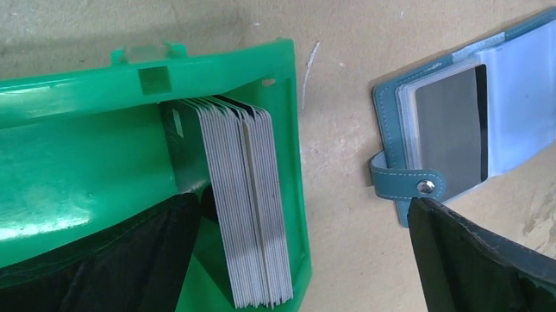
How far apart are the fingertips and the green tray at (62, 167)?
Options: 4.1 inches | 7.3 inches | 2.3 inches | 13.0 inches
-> 4.1 inches
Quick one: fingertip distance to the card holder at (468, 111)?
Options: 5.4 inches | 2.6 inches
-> 5.4 inches
